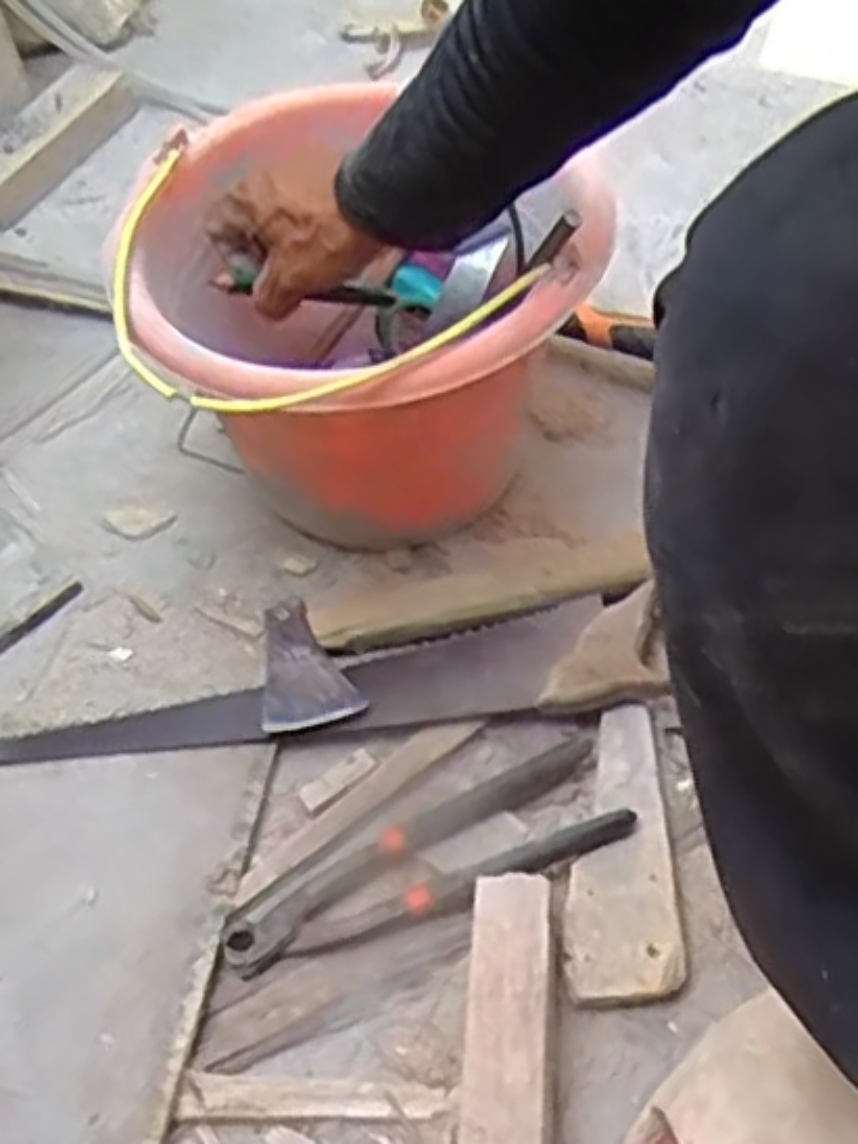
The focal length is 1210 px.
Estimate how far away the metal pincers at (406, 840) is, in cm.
64.8
